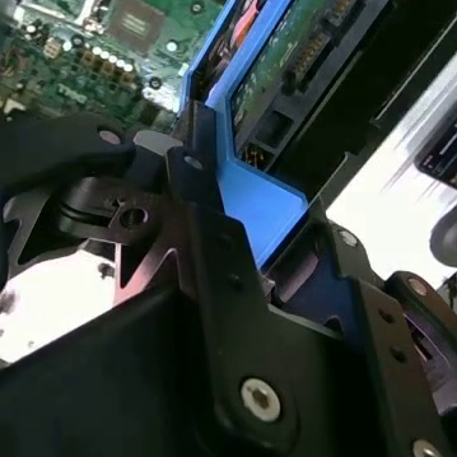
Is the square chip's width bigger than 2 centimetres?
Yes.

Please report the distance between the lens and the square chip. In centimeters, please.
I'd say 42.1 centimetres.

